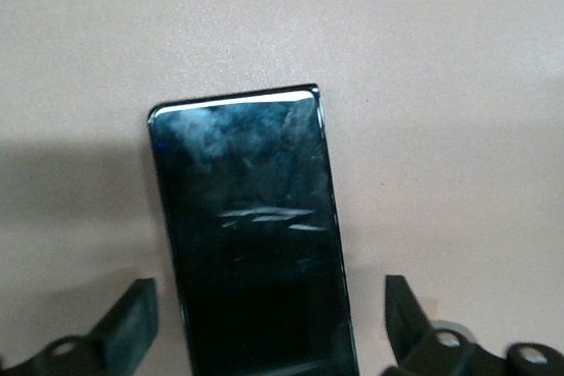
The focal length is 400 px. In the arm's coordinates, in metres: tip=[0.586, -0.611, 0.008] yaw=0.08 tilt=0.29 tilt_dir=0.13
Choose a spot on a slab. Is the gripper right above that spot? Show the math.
Slab: pixel (254, 224)
Going straight down, the gripper lands at: (270, 280)
Offset right in the picture ≈ -0.006 m
Offset up in the picture ≈ 0.025 m
Picture right, in the arm's axes = (cos(yaw), sin(yaw)) = (cos(0.08), sin(0.08)) = (0.997, 0.080)
Picture up, in the arm's axes = (-sin(yaw), cos(yaw)) = (-0.080, 0.997)
Move = offset right × picture right + offset up × picture up = -0.006 × (0.997, 0.080) + 0.025 × (-0.080, 0.997) = (-0.008, 0.024) m
New position = tip + move = (0.586, -0.611) + (-0.008, 0.024) = (0.578, -0.587) m
Length of the move = √((-0.008)² + 0.024²) = 0.025 m
Lined up (within 0.02 m)? 0.025 ≥ 0.02, so no
